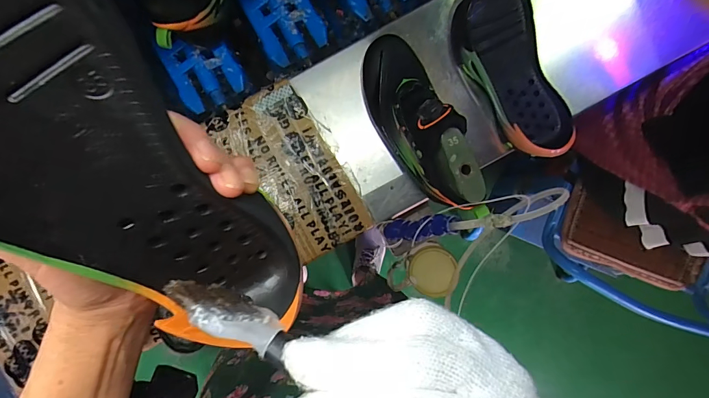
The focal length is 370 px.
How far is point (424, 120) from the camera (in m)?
0.42
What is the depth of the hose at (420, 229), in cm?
45.2
